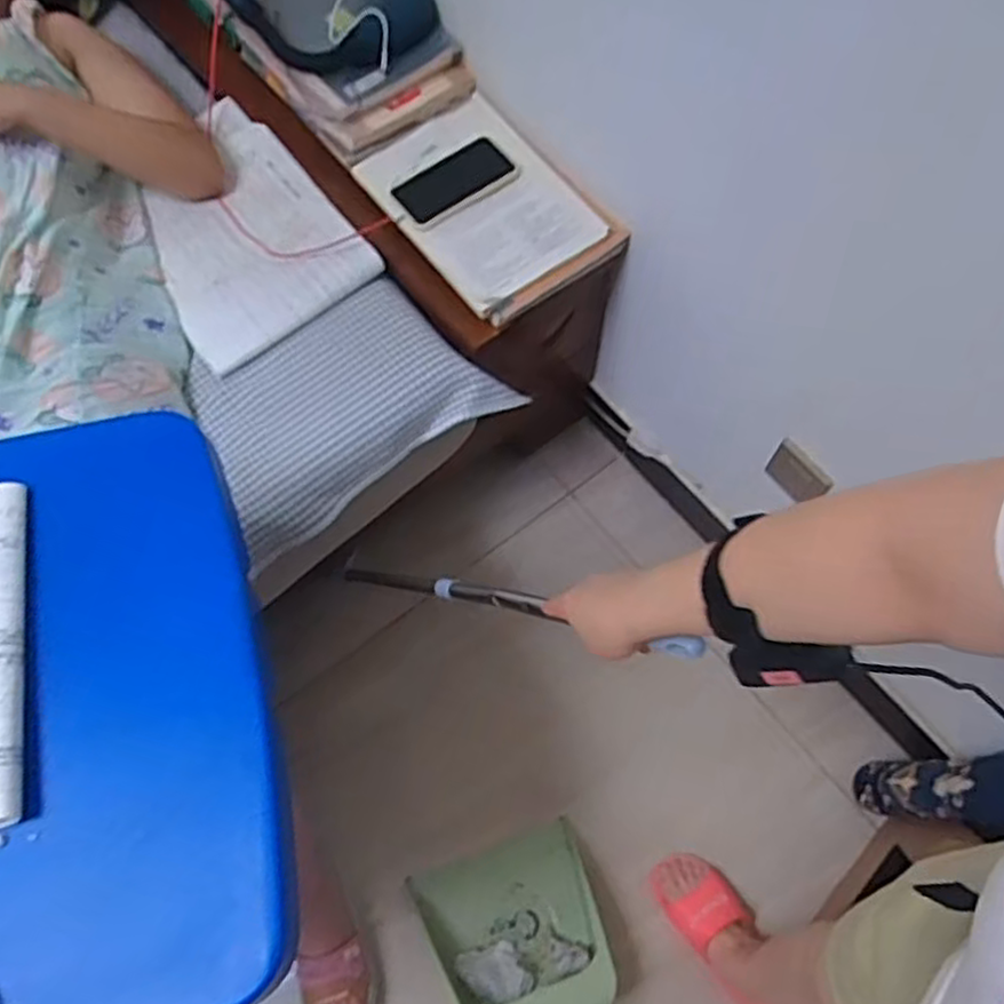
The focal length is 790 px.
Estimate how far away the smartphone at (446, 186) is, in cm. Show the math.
Edge pixels: (402, 211), (505, 153)
Physical span parallel to the image plane: about 15.4 cm
Span in pixels = sqrt((505 - 402)^2 + (211 - 153)^2) = 118 px
Depth = focal length * physical span / span in pixels = 790 * 15.4 / 118 = 103.1 cm
